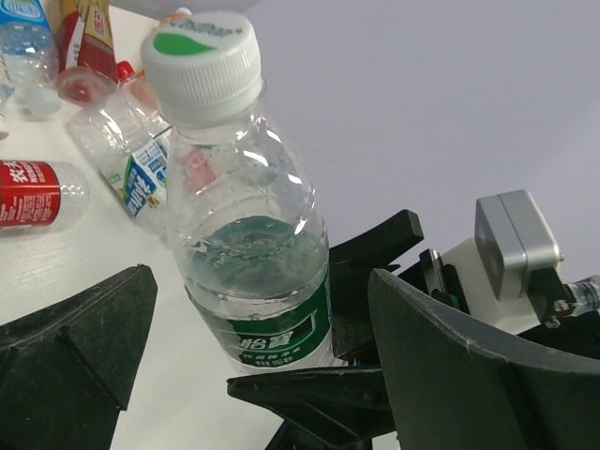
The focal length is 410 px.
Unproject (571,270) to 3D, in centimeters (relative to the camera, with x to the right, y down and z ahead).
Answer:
(47.8, 8.1, 74.6)

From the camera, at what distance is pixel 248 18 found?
2.752ft

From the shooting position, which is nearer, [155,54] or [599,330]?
[155,54]

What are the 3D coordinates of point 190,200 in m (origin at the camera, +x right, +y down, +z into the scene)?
(-0.042, -0.010, 0.155)

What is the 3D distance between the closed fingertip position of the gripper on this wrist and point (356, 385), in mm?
99

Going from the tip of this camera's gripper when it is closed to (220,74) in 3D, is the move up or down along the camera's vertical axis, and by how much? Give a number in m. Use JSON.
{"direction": "up", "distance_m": 0.058}

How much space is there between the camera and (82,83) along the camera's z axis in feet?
1.450

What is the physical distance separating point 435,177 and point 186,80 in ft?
2.412

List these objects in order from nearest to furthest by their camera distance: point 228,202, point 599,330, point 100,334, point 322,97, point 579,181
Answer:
point 100,334, point 228,202, point 599,330, point 579,181, point 322,97

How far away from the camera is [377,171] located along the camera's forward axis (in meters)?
0.816

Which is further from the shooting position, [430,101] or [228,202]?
[430,101]

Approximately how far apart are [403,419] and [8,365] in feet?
0.306

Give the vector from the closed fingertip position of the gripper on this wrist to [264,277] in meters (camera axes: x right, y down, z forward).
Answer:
(0.000, 0.004, 0.025)

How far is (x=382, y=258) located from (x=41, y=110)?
1.248 ft

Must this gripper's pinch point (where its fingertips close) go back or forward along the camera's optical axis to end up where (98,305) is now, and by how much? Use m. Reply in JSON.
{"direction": "back", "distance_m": 0.049}

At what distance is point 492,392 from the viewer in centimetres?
6.6

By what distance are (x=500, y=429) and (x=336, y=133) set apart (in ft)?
2.603

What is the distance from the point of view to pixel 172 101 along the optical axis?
109mm

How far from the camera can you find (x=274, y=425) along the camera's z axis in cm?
62.7

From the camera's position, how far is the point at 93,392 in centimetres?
9.6

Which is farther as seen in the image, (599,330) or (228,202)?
(599,330)

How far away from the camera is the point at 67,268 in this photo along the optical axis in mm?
409

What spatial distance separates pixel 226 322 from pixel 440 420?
0.118 m

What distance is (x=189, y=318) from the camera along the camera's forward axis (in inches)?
21.14

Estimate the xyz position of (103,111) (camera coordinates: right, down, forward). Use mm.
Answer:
(-223, -129, 447)

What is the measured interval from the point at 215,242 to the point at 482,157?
693 millimetres

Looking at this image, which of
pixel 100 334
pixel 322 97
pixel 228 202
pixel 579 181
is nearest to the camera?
pixel 100 334
